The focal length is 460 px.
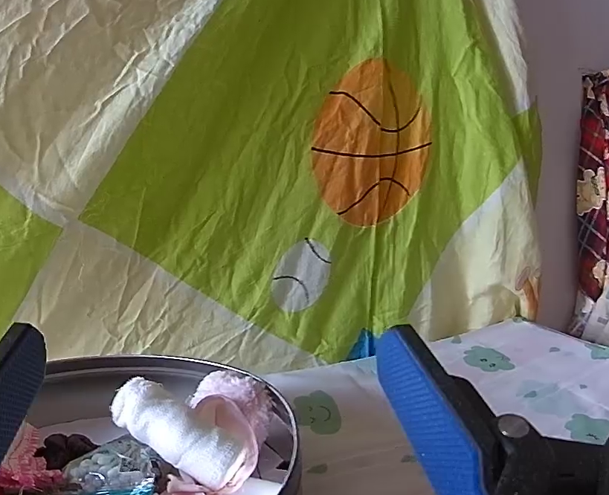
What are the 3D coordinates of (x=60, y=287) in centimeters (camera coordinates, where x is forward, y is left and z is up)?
(37.9, 22.3, -4.1)

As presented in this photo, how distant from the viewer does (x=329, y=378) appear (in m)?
0.43

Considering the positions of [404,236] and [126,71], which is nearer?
[126,71]

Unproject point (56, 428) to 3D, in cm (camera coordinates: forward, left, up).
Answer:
(32.0, 19.8, -15.9)

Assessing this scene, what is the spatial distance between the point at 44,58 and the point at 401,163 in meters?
0.36

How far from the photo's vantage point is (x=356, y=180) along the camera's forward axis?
44.5 centimetres

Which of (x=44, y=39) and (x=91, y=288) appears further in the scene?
(x=91, y=288)

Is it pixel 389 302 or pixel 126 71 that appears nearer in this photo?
pixel 126 71

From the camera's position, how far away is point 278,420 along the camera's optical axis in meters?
0.28

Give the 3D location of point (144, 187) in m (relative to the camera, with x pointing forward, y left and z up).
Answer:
(0.386, 0.141, 0.053)

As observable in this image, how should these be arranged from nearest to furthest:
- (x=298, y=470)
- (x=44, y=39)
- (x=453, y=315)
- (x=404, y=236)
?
1. (x=298, y=470)
2. (x=44, y=39)
3. (x=404, y=236)
4. (x=453, y=315)

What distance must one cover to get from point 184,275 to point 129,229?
0.222 ft

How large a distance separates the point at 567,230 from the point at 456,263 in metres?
0.22

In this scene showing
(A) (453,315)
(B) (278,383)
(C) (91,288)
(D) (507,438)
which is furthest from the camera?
(A) (453,315)

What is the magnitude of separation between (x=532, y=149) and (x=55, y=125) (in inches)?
19.63

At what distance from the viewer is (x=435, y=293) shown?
19.40 inches

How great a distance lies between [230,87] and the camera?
1.301 ft

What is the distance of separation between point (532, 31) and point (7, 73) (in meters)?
0.61

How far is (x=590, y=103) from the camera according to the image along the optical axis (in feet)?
1.80

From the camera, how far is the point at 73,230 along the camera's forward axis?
36.7 cm

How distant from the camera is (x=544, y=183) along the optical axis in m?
0.54

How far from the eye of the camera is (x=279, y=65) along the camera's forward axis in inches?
16.23

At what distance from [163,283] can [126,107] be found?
0.17m
